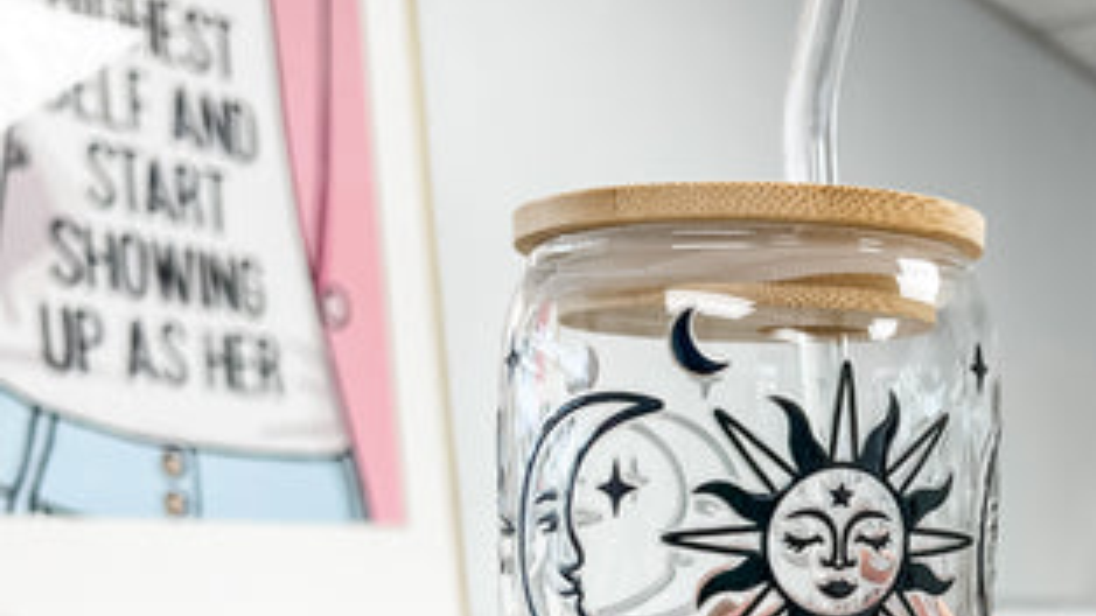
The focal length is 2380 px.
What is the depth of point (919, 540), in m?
0.34
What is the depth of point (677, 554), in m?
0.35
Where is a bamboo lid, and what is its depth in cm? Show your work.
Pixel: (751, 211)
Endpoints: (519, 208), (978, 211)
Span in the image = √((978 − 519)² + (211 − 208)²) = 459 px
Actual span ≈ 6.4 cm
Distance = focal length × actual span / span in the image = 2380 × 6.4 / 459 = 33.2 cm
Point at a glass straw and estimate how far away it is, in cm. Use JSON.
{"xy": [817, 162], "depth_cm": 35.6}
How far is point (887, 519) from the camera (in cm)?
34.1
